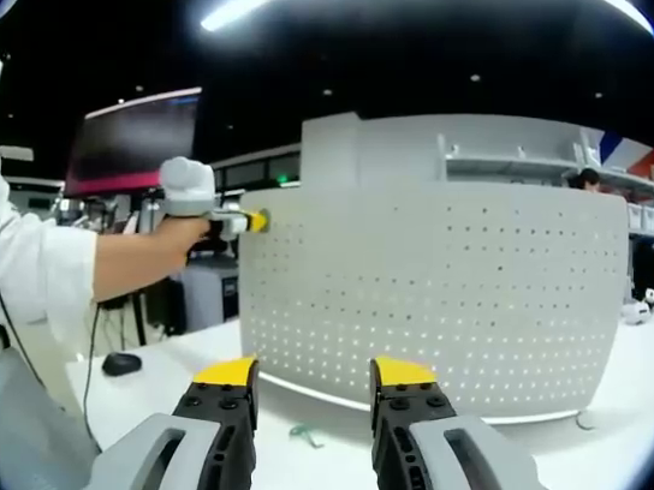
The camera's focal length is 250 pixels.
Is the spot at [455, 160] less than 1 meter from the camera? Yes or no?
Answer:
no
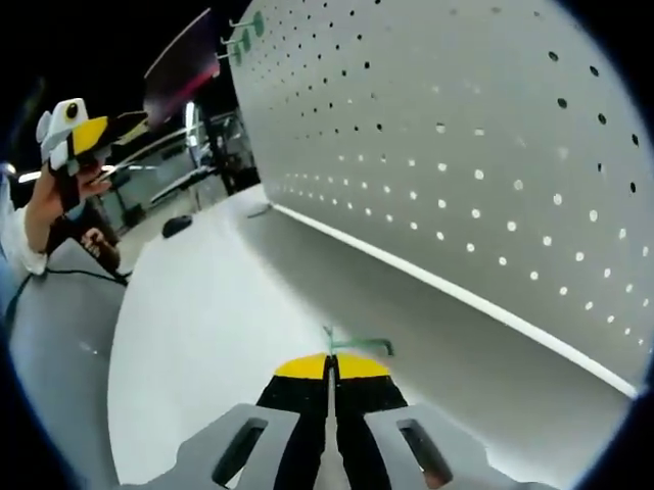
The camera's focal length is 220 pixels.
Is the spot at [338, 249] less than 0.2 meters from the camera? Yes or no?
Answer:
no
